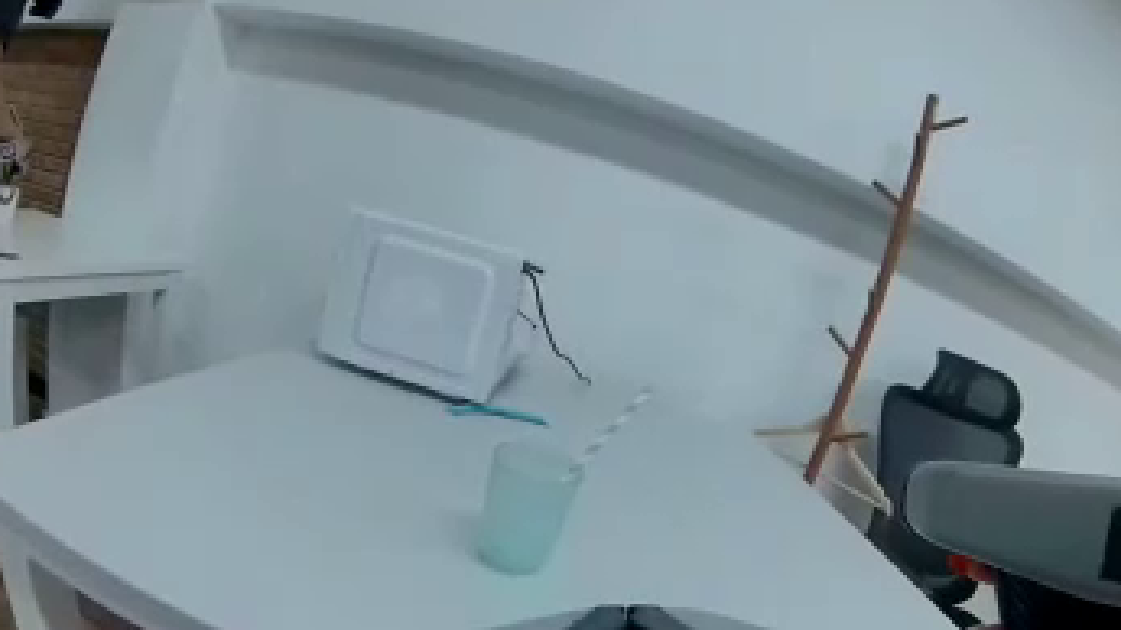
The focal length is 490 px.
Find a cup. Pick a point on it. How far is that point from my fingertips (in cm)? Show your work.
Where the fingertips would meet: pixel (653, 594), depth ≈ 11.0 cm
Cup: pixel (531, 491), depth ≈ 36.7 cm
Forward = object depth - fingertip depth = 36.7 - 11.0 = 25.7 cm
Right of the fingertips ≈ -7.6 cm
Down from the fingertips ≈ 4.1 cm
Straight-line distance = sqrt(forward^2 + right^2 + down^2) = sqrt(25.7^2 + (-7.6)^2 + 4.1^2) = 27.1 cm
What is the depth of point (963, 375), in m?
1.240
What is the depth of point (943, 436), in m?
1.238
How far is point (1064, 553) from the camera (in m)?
0.087
